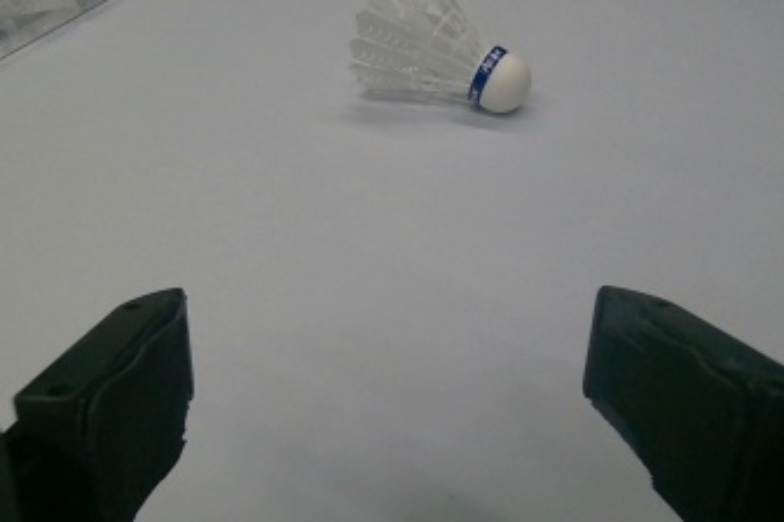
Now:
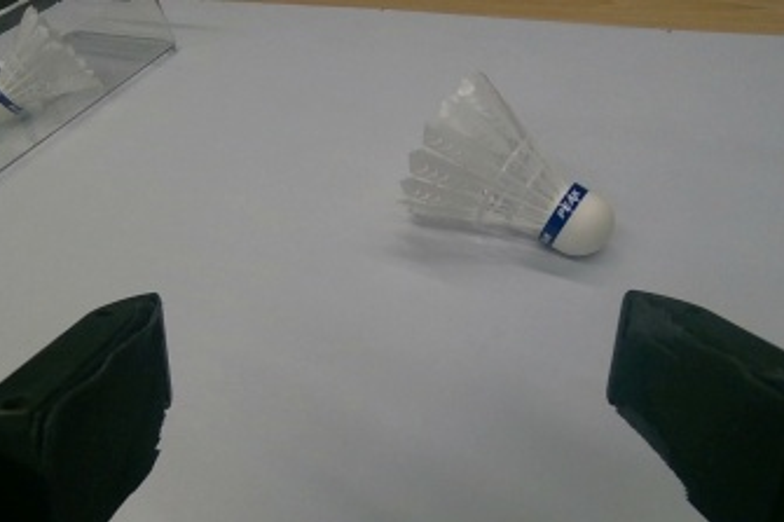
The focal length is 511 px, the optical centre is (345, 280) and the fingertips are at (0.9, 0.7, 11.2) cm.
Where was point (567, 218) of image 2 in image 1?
[489, 74]
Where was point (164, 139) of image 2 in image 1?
[138, 45]
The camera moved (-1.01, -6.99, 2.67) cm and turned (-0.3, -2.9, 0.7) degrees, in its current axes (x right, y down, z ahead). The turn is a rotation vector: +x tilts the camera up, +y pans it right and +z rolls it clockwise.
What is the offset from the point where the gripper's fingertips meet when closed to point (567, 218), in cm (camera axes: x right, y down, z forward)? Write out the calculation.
Same point in image 1: (489, 74)
Lens distortion: small
Corrected for the turn = (489, 74) rotated by (0.3, 2.9, -0.7) degrees = (515, 66)
Shift in y = 66 - 218 = -152 px
Pixels from centre = 66 - 280 = -214 px
Depth = (focal length * move down - pixels from centre * move ahead) / shift = (511 * (-6.99) - (-214) * 2.67) / (-152) = (-3571.89 - (-571.38)) / (-152) = -3000.51 / (-152) = 19.7 cm
Right of the camera = (x - centre x) * depth / focal length = (567 - 345) * 19.7 / 511 = 8.6 cm
Down from the camera = (y - centre y) * depth / focal length = (218 - 280) * 19.7 / 511 = -2.4 cm
Offset = (right, down, depth) - fingertips = (8.6, -2.4, 19.7) - (0.9, 0.7, 11.2) = (7.7, -3.1, 8.5) cm
If I closed now, would that point be between the fingertips? no
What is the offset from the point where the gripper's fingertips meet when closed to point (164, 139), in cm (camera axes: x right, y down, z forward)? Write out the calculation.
Same point in image 1: (138, 45)
Lens distortion: small
Corrected for the turn = (138, 45) rotated by (0.3, 2.9, -0.7) degrees = (164, 49)
Shift in y = 49 - 139 = -90 px
Pixels from centre = 49 - 280 = -231 px
Depth = (focal length * move down - pixels from centre * move ahead) / shift = (511 * (-6.99) - (-231) * 2.67) / (-90) = (-3571.89 - (-616.77)) / (-90) = -2955.12 / (-90) = 32.8 cm
Right of the camera = (x - centre x) * depth / focal length = (164 - 345) * 32.8 / 511 = -11.6 cm
Down from the camera = (y - centre y) * depth / focal length = (139 - 280) * 32.8 / 511 = -9.1 cm
Offset = (right, down, depth) - fingertips = (-11.6, -9.1, 32.8) - (0.9, 0.7, 11.2) = (-12.5, -9.8, 21.6) cm
If I closed now, would that point be between the fingertips? no
